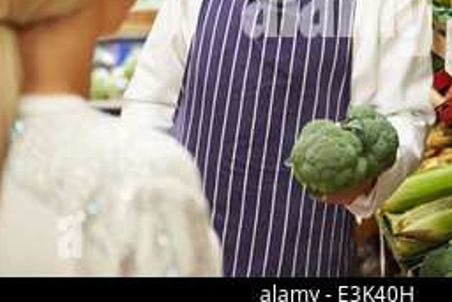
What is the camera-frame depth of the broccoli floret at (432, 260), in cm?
241.5
